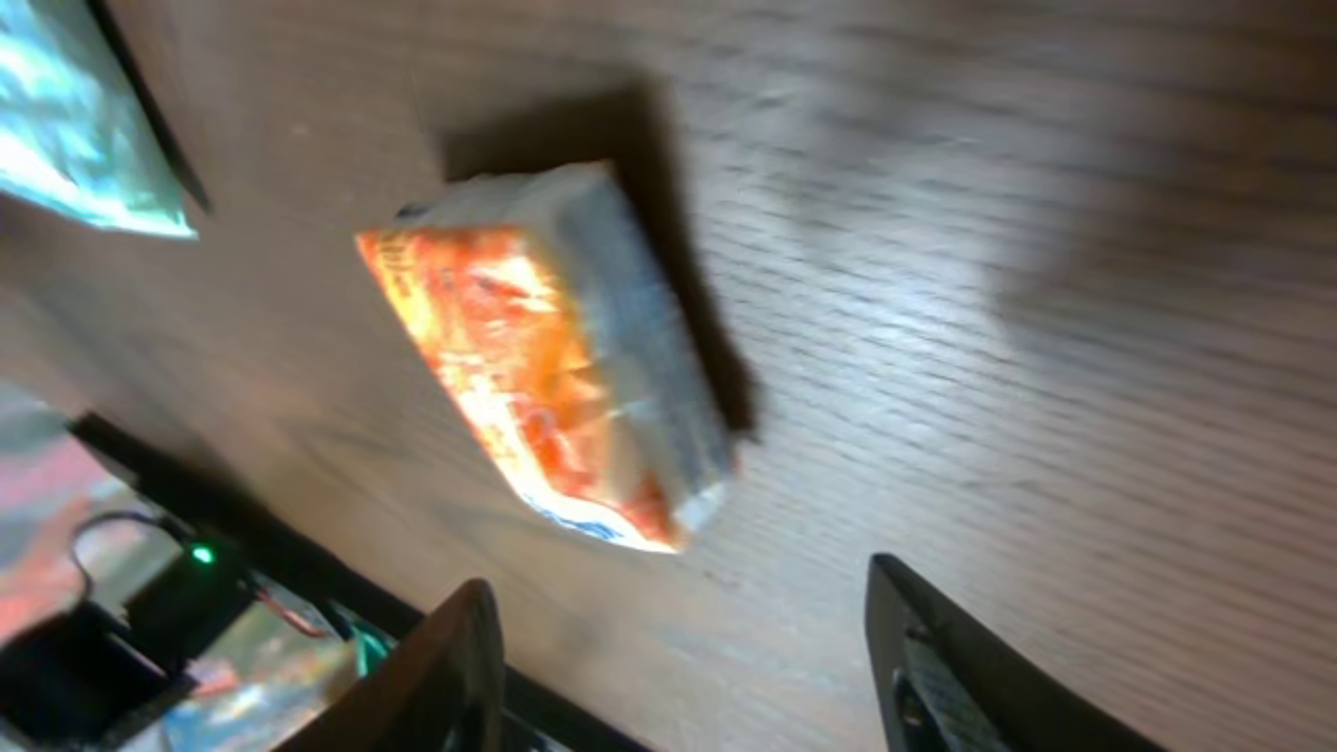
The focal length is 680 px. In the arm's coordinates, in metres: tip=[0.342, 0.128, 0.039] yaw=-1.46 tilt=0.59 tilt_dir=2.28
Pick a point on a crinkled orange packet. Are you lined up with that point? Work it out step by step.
Crinkled orange packet: at (546, 372)
Spot straight below the gripper: (798, 390)
Offset right in the picture ≈ -0.035 m
Offset up in the picture ≈ 0.013 m
Picture right, in the arm's axes = (cos(yaw), sin(yaw)) = (cos(-1.46), sin(-1.46)) = (0.111, -0.994)
Picture up, in the arm's axes = (-sin(yaw), cos(yaw)) = (0.994, 0.111)
Move = offset right × picture right + offset up × picture up = -0.035 × (0.111, -0.994) + 0.013 × (0.994, 0.111) = (0.009, 0.036) m
New position = tip + move = (0.342, 0.128) + (0.009, 0.036) = (0.351, 0.164) m
Distance to move = √(0.009² + 0.036²) = 0.037 m
Lined up (within 0.02 m)? 0.037 ≥ 0.02, so no
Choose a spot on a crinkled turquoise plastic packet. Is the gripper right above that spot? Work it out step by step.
Crinkled turquoise plastic packet: at (86, 168)
Spot straight below the gripper: (798, 390)
Offset right in the picture ≈ -0.188 m
Offset up in the picture ≈ 0.011 m
Picture right, in the arm's axes = (cos(yaw), sin(yaw)) = (cos(-1.46), sin(-1.46)) = (0.111, -0.994)
Picture up, in the arm's axes = (-sin(yaw), cos(yaw)) = (0.994, 0.111)
Move = offset right × picture right + offset up × picture up = -0.188 × (0.111, -0.994) + 0.011 × (0.994, 0.111) = (-0.010, 0.188) m
New position = tip + move = (0.342, 0.128) + (-0.010, 0.188) = (0.332, 0.316) m
Distance to move = √((-0.010)² + 0.188²) = 0.188 m
Lined up (within 0.02 m)? 0.188 ≥ 0.02, so no
